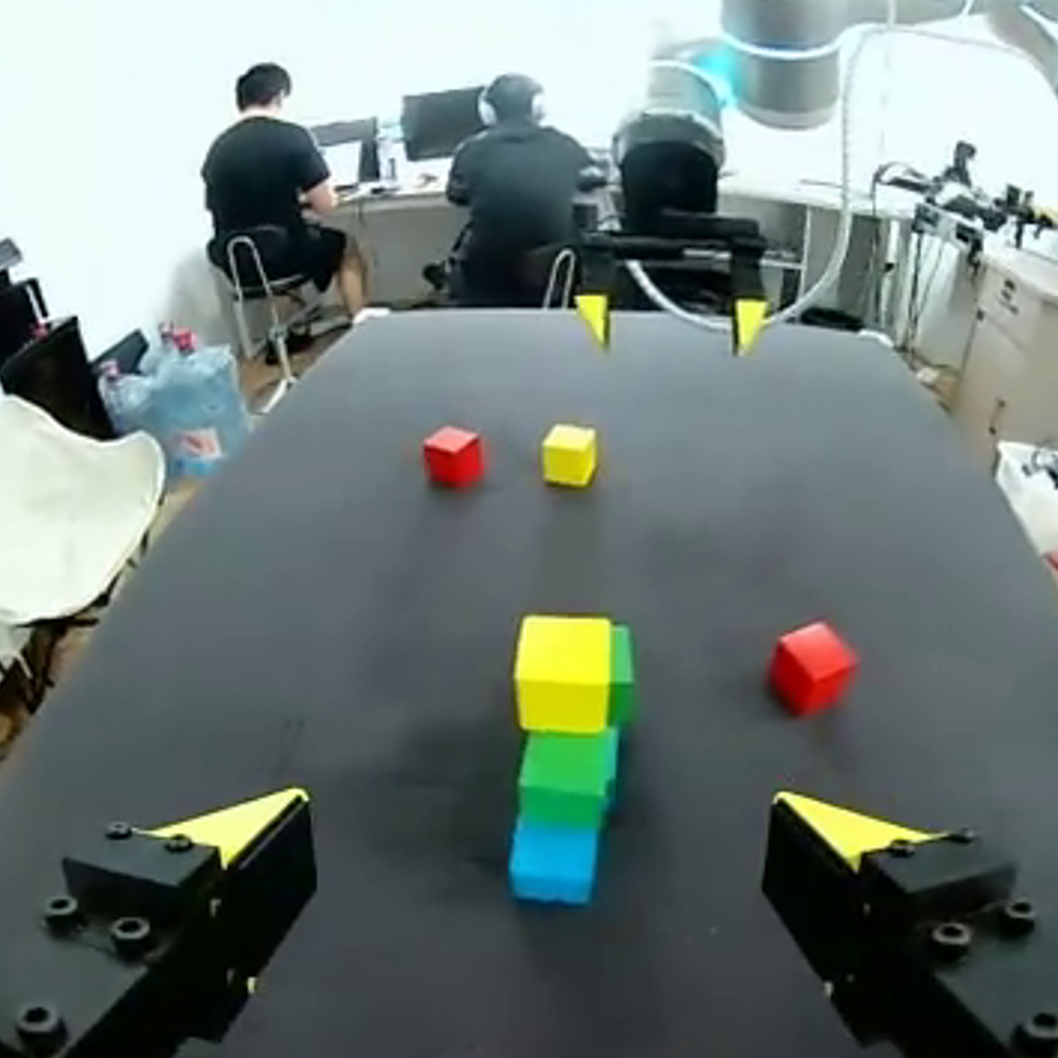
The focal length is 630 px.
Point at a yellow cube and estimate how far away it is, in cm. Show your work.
Position in the image: (563, 656)
Edges: (563, 617), (563, 730)
Span in pixels = 730 - 617 = 113 px
Actual span ≈ 4.1 cm
Distance = focal length · actual span / span in pixels = 630 · 4.1 / 113 = 22.9 cm
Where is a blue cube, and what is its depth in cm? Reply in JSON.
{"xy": [551, 859], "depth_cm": 21.7}
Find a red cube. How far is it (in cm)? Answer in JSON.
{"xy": [811, 676], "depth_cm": 27.6}
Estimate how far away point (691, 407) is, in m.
0.536
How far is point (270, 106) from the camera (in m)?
1.693
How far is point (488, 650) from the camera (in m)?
0.338
